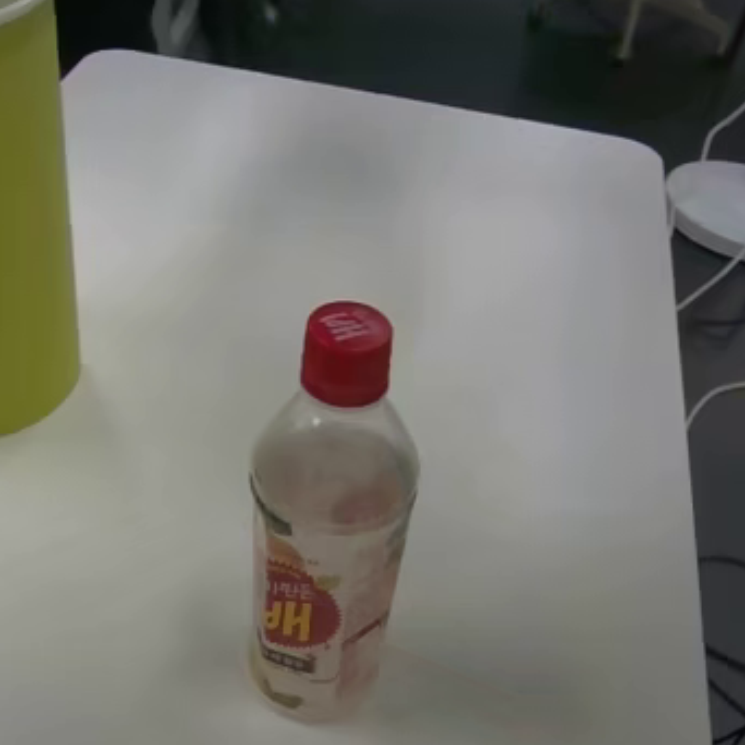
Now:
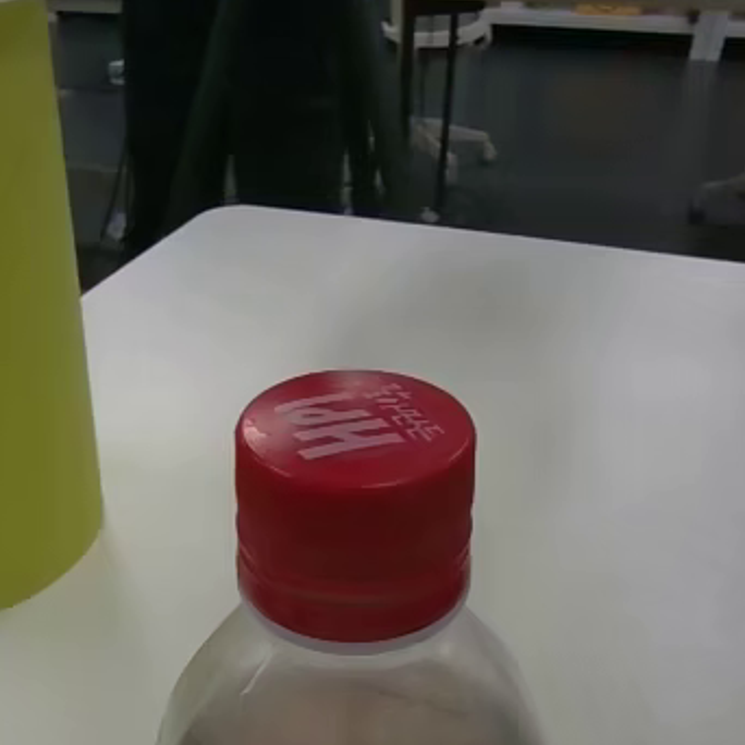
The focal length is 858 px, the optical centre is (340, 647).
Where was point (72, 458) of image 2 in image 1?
[69, 313]
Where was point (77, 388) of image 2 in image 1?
[70, 260]
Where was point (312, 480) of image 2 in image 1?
[339, 348]
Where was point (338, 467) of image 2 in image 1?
[347, 343]
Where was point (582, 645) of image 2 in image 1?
[432, 437]
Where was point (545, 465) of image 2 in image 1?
[403, 308]
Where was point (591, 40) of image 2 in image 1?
out of view
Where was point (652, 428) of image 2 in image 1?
[479, 276]
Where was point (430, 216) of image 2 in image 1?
[268, 14]
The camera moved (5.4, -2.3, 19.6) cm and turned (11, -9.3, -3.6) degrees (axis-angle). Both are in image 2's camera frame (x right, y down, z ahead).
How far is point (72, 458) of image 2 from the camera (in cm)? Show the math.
Match in image 1: (69, 313)
Lens distortion: small
With the camera's turn undone = (69, 313) rotated by (-11, 9.3, 3.6) degrees = (241, 489)
Shift in x = 241 - 72 = 169 px
Pixels from centre = 241 - 340 = -99 px
Depth = (focal length * move right - pixels from centre * move ahead) / shift = (858 * 5.4 - (-99) * 19.6) / 169 = (4633.2 - (-1940.4)) / 169 = 6573.6 / 169 = 38.9 cm
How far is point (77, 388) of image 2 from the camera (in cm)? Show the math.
Match in image 1: (70, 260)
Lens distortion: small
With the camera's turn undone = (70, 260) rotated by (-11, 9.3, 3.6) degrees = (246, 444)
Shift in x = 246 - 77 = 169 px
Pixels from centre = 246 - 340 = -94 px
Depth = (focal length * move right - pixels from centre * move ahead) / shift = (858 * 5.4 - (-94) * 19.6) / 169 = (4633.2 - (-1842.4)) / 169 = 6475.6 / 169 = 38.3 cm
